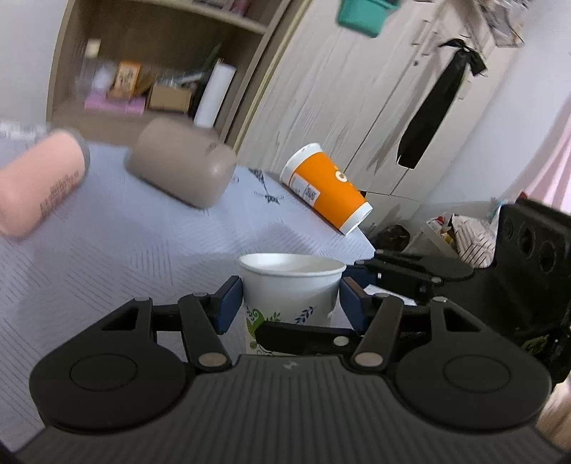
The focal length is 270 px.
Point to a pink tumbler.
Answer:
(39,186)

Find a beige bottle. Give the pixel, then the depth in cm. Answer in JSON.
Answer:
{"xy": [182, 168], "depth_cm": 24.7}

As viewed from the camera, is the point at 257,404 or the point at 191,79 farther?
the point at 191,79

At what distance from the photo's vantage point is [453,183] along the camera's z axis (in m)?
1.198

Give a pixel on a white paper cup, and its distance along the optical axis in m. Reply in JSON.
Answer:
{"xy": [291, 286], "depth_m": 0.124}

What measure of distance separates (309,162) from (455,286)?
0.919ft

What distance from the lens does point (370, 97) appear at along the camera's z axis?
682 mm

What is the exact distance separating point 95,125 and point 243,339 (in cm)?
57.2

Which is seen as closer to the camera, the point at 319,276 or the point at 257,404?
the point at 257,404

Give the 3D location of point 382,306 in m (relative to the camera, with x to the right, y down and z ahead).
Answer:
(0.034, 0.032, 0.090)

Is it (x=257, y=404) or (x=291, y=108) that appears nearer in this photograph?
(x=257, y=404)

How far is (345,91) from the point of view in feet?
2.092

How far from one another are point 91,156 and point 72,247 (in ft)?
0.494

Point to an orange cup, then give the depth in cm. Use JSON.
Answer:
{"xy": [325, 186], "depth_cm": 37.8}

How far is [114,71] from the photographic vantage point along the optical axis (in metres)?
0.549

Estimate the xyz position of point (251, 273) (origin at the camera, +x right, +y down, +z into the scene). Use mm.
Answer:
(-18, 27, 129)

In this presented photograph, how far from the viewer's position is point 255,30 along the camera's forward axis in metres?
0.500

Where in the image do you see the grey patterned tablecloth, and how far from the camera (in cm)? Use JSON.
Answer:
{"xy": [107, 243], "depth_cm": 19.5}

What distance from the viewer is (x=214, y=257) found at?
0.248 m

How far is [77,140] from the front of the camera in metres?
0.184

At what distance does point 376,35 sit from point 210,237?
627mm

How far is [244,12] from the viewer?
0.617 metres
